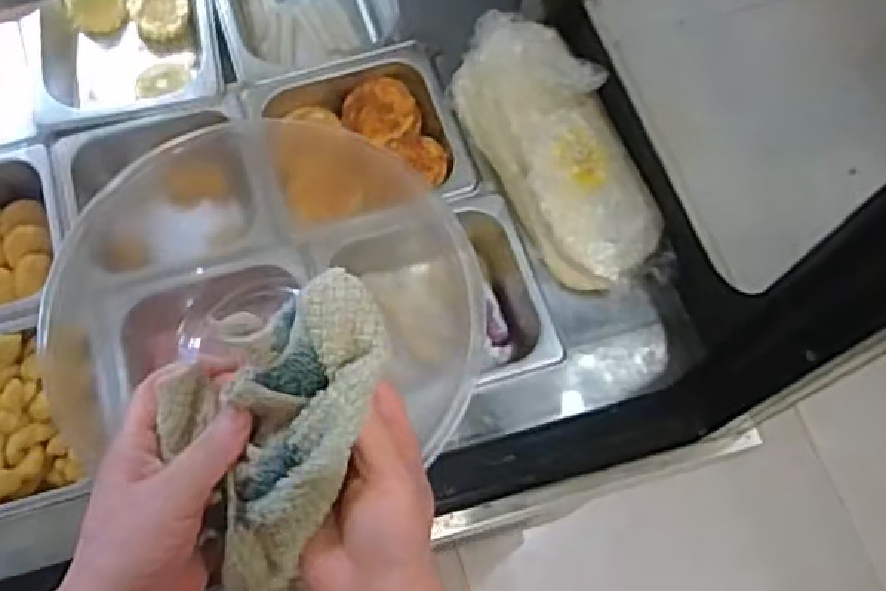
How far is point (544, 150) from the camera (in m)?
0.67
